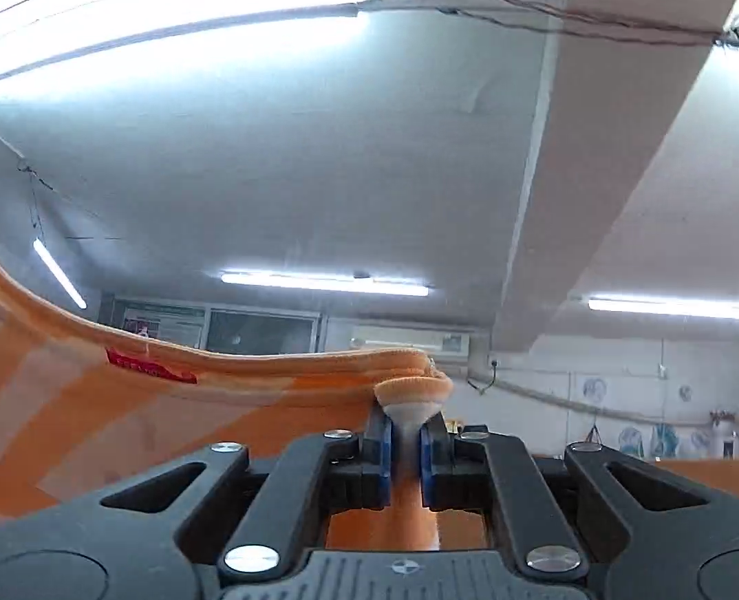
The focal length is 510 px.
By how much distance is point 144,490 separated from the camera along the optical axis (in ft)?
0.24

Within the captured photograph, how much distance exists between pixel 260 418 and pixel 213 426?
1.7 cm

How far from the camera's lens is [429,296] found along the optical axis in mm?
2231

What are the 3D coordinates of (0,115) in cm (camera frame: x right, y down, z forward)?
(-130.2, -62.3, 134.5)

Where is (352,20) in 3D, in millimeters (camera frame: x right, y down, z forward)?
(-42, -554, 906)

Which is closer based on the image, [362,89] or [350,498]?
[350,498]

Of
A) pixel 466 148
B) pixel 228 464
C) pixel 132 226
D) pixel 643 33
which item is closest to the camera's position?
pixel 228 464

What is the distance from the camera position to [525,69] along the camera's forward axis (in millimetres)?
952

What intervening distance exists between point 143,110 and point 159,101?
0.278 feet

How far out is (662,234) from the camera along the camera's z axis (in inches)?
59.68

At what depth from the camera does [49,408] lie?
0.16m

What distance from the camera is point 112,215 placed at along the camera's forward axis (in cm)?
198.4

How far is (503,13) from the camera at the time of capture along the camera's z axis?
69.4 centimetres

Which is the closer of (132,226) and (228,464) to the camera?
(228,464)

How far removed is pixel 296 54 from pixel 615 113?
27.28 inches

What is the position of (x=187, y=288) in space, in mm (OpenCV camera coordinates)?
(-987, -58, 2641)

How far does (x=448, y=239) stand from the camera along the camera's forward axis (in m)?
1.75

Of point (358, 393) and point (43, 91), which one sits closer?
point (358, 393)

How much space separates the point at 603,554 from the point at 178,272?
8.503 feet

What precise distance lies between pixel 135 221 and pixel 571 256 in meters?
1.72

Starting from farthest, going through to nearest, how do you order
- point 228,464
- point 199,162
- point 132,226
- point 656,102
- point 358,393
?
point 132,226 > point 199,162 > point 656,102 > point 358,393 > point 228,464

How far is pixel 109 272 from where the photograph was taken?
2.59 m

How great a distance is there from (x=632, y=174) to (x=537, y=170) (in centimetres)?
18.6
